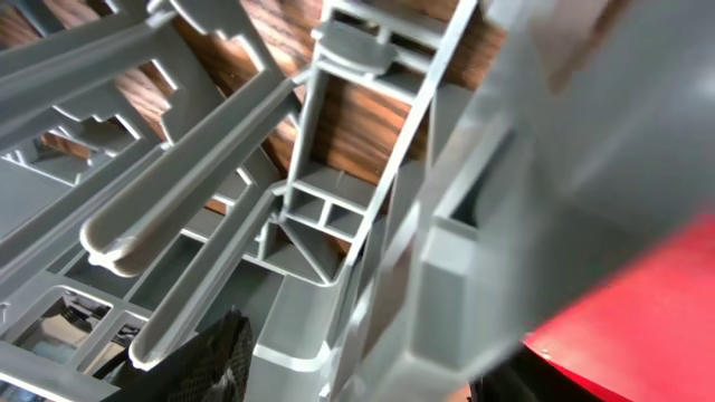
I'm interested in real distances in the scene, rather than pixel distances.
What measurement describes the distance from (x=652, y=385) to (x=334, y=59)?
223mm

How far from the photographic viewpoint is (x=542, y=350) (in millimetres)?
190

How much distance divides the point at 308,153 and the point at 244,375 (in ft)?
0.29

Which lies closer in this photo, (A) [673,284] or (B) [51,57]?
(B) [51,57]

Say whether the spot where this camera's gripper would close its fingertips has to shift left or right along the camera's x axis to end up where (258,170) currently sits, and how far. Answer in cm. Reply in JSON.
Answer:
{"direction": "left", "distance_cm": 4.2}

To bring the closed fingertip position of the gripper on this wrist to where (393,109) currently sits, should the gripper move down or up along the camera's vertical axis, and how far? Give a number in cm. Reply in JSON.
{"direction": "up", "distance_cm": 6.6}

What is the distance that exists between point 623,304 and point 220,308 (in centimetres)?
18.5

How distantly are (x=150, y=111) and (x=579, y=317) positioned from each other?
0.22 meters

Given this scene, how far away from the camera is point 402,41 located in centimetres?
11.3

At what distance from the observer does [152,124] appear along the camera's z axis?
0.17 metres

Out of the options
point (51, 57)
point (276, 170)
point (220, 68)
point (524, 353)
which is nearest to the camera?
point (524, 353)

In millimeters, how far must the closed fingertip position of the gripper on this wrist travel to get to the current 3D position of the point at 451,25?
87

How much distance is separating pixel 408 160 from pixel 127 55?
0.10 m

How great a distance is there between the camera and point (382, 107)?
0.428ft

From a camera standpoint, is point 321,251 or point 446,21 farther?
point 321,251

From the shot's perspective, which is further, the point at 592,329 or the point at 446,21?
the point at 592,329

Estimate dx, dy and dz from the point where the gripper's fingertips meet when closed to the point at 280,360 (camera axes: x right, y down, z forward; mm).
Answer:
(-35, 38, 69)

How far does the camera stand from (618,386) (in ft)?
0.63

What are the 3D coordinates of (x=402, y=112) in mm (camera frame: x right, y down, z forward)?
(15, -32, 129)

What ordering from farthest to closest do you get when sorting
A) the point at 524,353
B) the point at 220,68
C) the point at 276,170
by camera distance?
the point at 276,170
the point at 220,68
the point at 524,353

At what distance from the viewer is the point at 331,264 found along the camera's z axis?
187mm

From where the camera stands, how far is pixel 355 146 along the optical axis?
5.71 inches

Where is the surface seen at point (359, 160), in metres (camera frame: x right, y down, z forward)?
(0.000, -0.017, 0.149)

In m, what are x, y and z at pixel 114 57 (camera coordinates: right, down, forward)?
(-0.079, -0.047, 0.116)

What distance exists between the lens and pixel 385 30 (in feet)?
0.36

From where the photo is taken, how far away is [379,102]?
129mm

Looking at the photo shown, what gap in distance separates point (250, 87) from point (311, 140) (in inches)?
1.33
